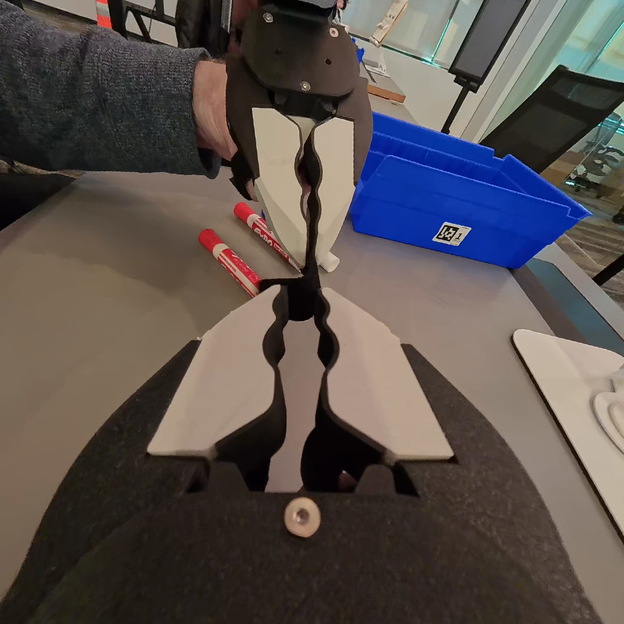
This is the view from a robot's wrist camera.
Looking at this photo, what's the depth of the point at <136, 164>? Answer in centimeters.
Roughly 26.3 centimeters.

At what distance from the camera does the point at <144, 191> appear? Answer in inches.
Roughly 13.1 inches.

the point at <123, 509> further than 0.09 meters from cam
Nope.

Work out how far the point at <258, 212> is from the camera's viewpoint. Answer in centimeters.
Roughly 36.9 centimeters.

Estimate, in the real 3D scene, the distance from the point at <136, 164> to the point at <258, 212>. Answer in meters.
Roughly 0.141 meters.

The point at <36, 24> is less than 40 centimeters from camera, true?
Yep.

